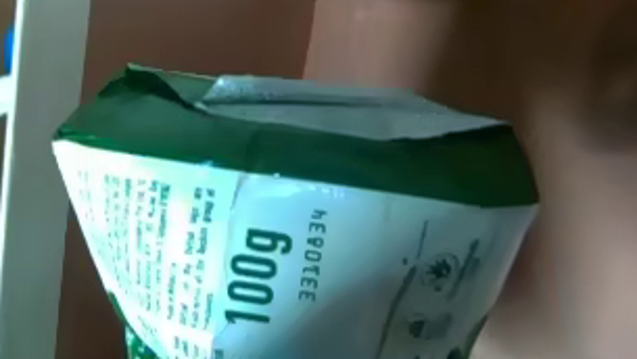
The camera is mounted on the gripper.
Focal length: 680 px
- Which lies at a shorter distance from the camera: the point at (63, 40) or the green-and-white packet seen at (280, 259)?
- The green-and-white packet seen at (280, 259)
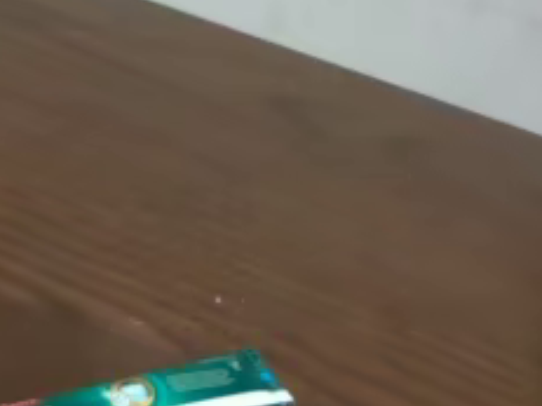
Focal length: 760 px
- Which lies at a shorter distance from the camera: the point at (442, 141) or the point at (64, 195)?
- The point at (64, 195)
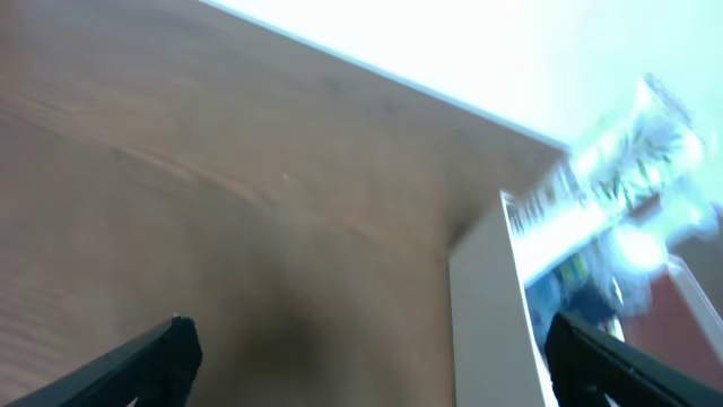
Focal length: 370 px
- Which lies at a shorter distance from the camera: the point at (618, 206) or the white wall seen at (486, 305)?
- The point at (618, 206)
